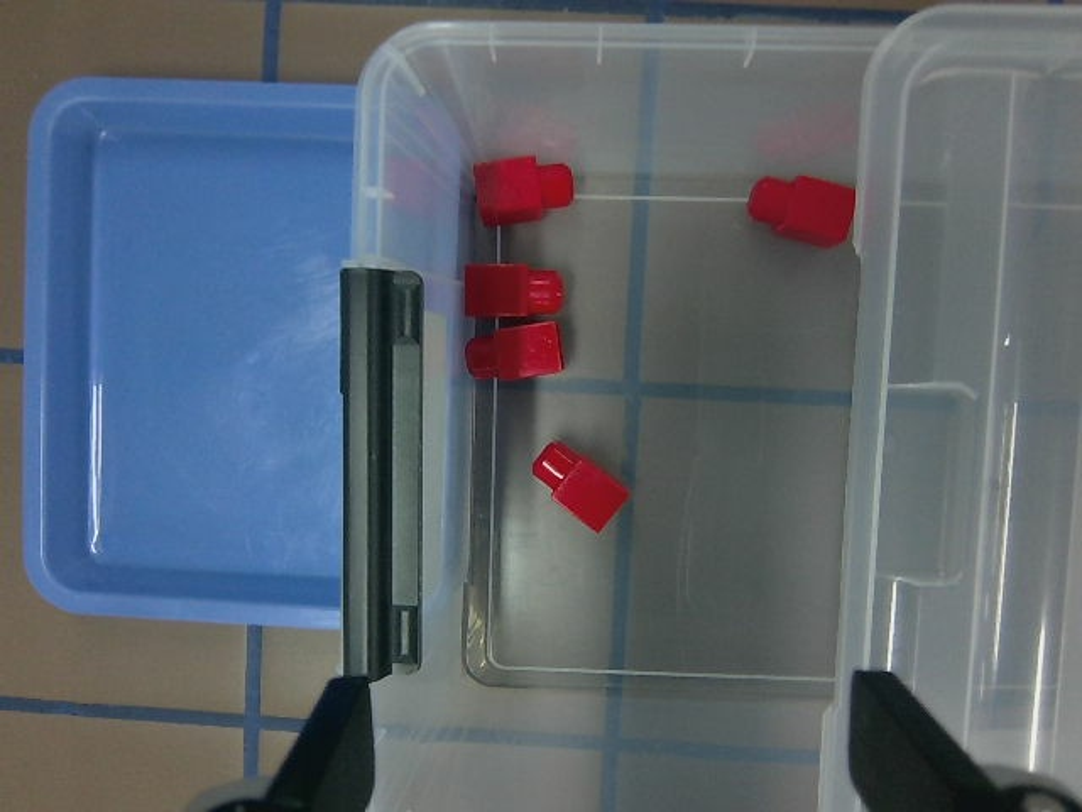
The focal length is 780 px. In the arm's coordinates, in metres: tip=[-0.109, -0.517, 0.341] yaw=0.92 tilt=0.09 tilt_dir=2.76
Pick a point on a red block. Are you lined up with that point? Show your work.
Red block: at (584, 489)
Going straight down, the gripper lands at: (583, 491)
Gap right in the picture ≈ 0.001 m
Gap up in the picture ≈ 0.001 m
Picture right, in the arm's axes = (cos(yaw), sin(yaw)) = (cos(0.92), sin(0.92)) = (0.606, 0.796)
Picture up, in the arm's axes = (-sin(yaw), cos(yaw)) = (-0.796, 0.606)
Move = gap right × picture right + gap up × picture up = 0.001 × (0.606, 0.796) + 0.001 × (-0.796, 0.606) = (0.000, 0.001) m
Goal = tip + move = (-0.109, -0.517) + (0.000, 0.001) = (-0.109, -0.516) m
Length of the move = √(0.000² + 0.001²) = 0.001 m
Lined up (within 0.02 m)? 0.001 < 0.02, so yes
